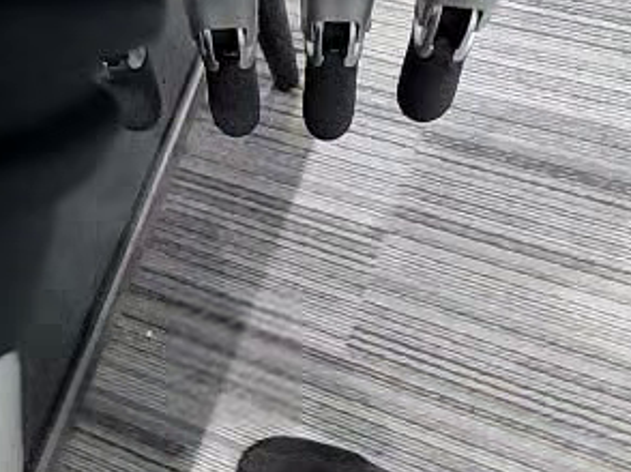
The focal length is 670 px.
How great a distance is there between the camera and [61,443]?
0.344 metres

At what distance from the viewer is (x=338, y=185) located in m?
0.617

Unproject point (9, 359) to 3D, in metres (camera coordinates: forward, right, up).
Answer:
(0.066, -0.031, -0.013)

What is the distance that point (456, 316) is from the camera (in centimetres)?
56.7

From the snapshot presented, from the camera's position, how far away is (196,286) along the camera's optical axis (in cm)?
61.3

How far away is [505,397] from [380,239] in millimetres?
166

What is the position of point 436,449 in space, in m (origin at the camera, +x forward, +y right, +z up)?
(0.540, 0.097, -0.172)

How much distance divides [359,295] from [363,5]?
1.428ft

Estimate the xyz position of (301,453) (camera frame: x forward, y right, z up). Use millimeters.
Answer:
(546, -12, -180)

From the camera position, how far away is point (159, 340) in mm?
605

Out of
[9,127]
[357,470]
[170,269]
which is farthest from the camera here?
[170,269]

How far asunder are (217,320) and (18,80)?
0.560m

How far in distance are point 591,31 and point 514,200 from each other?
0.166 meters

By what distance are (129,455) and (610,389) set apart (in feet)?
1.318

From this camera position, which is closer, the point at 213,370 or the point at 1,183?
the point at 1,183

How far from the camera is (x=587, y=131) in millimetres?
594

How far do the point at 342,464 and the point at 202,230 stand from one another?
24.6 cm

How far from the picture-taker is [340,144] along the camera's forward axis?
628 millimetres

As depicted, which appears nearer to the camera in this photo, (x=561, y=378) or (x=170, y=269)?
(x=561, y=378)

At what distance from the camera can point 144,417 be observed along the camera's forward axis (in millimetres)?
586

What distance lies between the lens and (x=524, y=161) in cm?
59.5

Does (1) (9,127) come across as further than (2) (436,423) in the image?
No

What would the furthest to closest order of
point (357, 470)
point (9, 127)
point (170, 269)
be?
point (170, 269) > point (357, 470) > point (9, 127)
